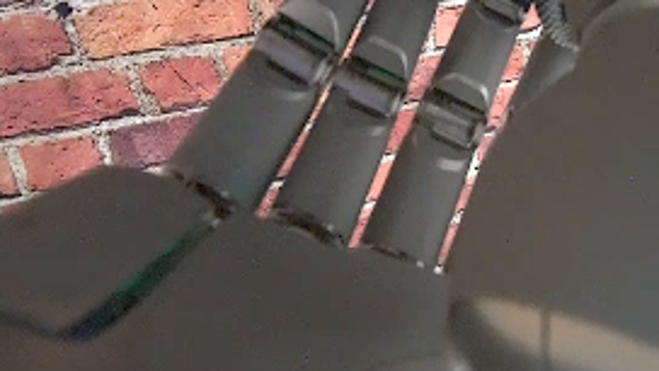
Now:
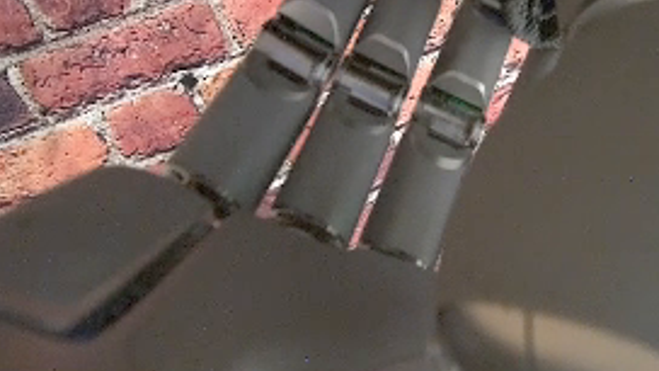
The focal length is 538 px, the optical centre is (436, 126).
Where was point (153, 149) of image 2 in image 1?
[16, 67]
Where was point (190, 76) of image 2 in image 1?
[65, 5]
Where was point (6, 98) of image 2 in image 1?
out of view
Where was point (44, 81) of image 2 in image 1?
out of view
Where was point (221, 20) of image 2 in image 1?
out of view
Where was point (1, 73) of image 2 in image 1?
out of view
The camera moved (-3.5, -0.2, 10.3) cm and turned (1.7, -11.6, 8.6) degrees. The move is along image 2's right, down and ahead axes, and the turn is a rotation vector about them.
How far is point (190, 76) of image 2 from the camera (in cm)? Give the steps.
Same point in image 1: (65, 5)
Lens distortion: small, but non-square pixels can throw off triangulation
Depth by eye ≈ 56.5 cm
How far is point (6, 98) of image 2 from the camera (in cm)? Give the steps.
Same point in image 1: out of view, so can't triangulate
Depth by eye ≈ 52.7 cm
